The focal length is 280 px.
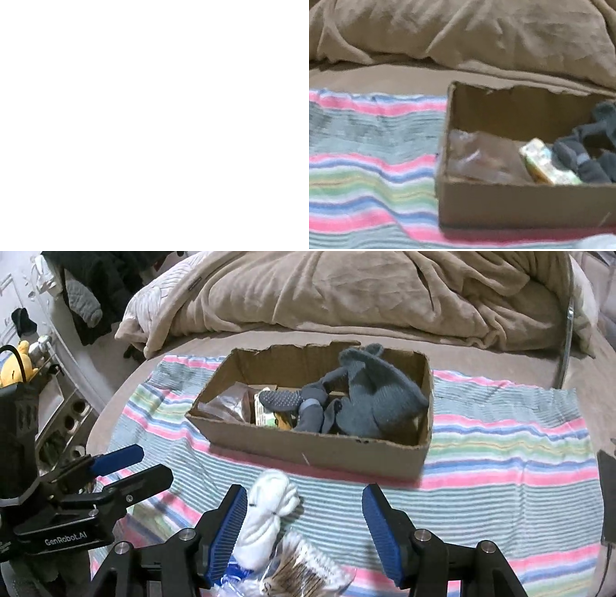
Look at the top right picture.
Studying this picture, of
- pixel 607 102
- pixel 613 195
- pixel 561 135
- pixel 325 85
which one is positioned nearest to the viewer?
pixel 613 195

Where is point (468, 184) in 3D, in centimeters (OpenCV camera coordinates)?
(0.3, 3.8, 17.8)

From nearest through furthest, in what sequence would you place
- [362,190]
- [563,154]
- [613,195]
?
[613,195]
[563,154]
[362,190]

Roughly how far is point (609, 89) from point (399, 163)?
0.417 m

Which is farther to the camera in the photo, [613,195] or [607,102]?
[607,102]

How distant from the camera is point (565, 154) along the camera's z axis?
0.215m

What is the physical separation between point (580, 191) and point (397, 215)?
153 millimetres

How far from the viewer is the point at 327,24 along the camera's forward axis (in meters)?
0.426

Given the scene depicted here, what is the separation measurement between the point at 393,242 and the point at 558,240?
0.447 feet

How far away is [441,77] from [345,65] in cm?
19.0

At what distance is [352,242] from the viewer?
0.207m

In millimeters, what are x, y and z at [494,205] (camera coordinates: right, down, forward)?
(23, 58, 195)

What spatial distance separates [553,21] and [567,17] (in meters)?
0.027

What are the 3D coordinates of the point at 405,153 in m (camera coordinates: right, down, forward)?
(-0.063, 0.030, 0.304)

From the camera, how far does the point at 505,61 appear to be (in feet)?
1.561

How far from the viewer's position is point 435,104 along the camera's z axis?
33.4 cm

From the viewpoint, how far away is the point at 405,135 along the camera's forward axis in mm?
321

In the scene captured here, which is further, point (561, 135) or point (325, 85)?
point (325, 85)

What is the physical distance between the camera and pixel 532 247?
20.5 centimetres

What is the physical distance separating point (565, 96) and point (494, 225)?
0.151m

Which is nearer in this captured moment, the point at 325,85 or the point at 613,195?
the point at 613,195

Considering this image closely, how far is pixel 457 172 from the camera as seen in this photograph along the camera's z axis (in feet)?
0.646

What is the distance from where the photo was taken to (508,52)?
1.530 ft
